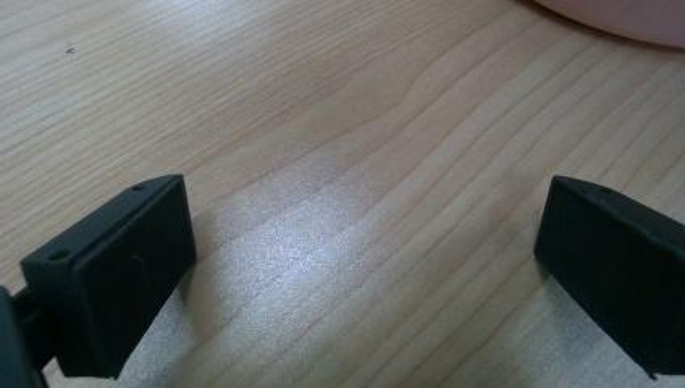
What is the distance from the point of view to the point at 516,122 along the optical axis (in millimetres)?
114

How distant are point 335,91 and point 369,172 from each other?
0.032 m

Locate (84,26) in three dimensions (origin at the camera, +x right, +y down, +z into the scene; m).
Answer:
(-0.094, -0.061, 0.127)

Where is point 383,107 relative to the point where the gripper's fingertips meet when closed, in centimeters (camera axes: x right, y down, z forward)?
(0.3, -3.5, 0.3)

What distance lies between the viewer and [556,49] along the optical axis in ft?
0.415

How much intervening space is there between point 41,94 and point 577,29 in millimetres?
192

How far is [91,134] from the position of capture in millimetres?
110

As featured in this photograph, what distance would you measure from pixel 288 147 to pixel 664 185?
115 millimetres

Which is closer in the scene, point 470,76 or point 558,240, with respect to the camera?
point 558,240

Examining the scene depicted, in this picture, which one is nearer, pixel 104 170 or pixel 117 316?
pixel 117 316

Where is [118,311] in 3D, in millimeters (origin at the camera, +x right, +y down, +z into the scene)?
(-39, 21, 61)

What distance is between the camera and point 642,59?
0.125 m

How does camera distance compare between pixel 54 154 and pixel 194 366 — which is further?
pixel 54 154

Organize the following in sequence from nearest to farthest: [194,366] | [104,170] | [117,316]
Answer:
1. [117,316]
2. [194,366]
3. [104,170]

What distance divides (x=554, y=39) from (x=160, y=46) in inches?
5.66

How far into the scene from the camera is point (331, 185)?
104 millimetres

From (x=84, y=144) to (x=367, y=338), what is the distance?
10.3cm

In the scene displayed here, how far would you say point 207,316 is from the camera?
0.294 feet

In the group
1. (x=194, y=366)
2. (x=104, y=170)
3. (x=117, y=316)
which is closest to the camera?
(x=117, y=316)

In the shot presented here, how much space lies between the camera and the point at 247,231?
0.322 ft

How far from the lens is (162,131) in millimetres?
111

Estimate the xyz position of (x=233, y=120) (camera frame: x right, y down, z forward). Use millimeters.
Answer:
(-35, -23, 113)

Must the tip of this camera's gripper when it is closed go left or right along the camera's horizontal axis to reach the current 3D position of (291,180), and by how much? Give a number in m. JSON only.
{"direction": "left", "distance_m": 0.025}

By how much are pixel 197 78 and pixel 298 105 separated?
1.44 inches

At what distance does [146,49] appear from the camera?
4.86 inches

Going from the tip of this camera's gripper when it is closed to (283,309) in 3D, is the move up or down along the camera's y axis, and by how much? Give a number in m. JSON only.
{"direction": "down", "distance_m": 0.023}

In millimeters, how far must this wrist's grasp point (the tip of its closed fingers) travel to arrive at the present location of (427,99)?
42
